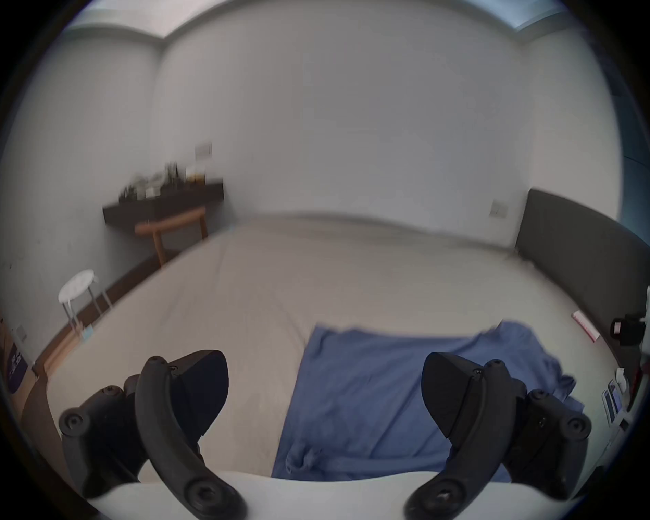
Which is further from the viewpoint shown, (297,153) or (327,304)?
(297,153)

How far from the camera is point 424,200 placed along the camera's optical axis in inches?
43.69

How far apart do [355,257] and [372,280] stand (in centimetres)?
17.6

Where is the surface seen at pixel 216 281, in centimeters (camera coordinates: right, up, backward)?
(-35.1, -6.9, -56.5)

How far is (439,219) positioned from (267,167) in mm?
1194

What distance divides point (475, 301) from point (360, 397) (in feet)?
1.772

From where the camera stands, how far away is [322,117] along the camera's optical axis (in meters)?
0.980

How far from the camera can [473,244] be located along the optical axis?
110.7cm

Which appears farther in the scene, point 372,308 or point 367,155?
point 367,155

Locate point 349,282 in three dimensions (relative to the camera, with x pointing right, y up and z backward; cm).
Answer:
(7.8, -7.3, -61.5)

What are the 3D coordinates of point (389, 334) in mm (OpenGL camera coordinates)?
(152, -175, -423)

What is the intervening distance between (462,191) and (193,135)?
6.616ft

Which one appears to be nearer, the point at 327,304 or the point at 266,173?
the point at 327,304

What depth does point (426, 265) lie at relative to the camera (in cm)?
76.3

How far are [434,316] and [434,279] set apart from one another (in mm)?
228

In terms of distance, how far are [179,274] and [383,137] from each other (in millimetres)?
1242

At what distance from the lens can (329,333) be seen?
419 millimetres

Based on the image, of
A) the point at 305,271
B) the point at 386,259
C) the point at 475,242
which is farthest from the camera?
the point at 475,242

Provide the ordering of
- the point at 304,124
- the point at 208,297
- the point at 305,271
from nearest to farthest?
the point at 208,297
the point at 305,271
the point at 304,124

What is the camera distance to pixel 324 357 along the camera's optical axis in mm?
360

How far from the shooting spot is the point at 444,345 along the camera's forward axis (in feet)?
1.240

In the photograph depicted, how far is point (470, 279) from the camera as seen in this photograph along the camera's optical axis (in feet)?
2.194

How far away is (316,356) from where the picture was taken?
36.0cm
